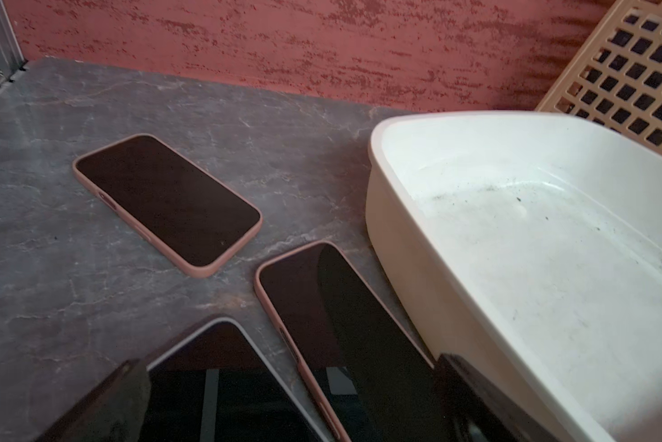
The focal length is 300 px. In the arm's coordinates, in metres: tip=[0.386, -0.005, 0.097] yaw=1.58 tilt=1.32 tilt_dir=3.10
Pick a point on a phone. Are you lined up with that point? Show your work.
Phone: at (180, 208)
Going straight down, the gripper lands at: (262, 438)
Gap right in the image ≈ -0.074 m
Gap up in the image ≈ 0.136 m
Image right, in the arm's axes = (cos(yaw), sin(yaw)) = (cos(1.58), sin(1.58)) = (-0.009, 1.000)
Image up, in the arm's axes = (-sin(yaw), cos(yaw)) = (-1.000, -0.009)
Move = gap right * image right + gap up * image up = -0.074 * (-0.009, 1.000) + 0.136 * (-1.000, -0.009) = (-0.135, -0.075) m
Target = tip + move = (0.386, -0.005) + (-0.135, -0.075) = (0.251, -0.080) m
Distance to move = sqrt((-0.135)^2 + (-0.075)^2) = 0.154 m
Lined up (within 0.02 m)? 0.154 >= 0.02, so no
